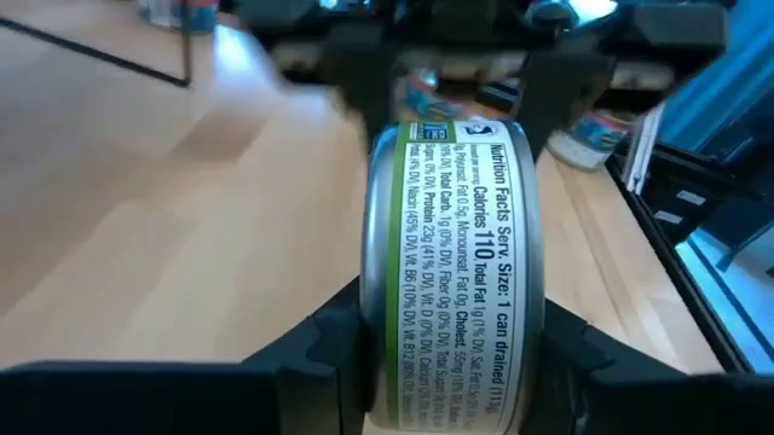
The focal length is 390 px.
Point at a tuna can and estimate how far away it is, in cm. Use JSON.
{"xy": [452, 300], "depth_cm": 7.3}
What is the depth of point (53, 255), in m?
0.20
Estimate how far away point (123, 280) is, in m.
0.20
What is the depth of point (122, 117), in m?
0.29
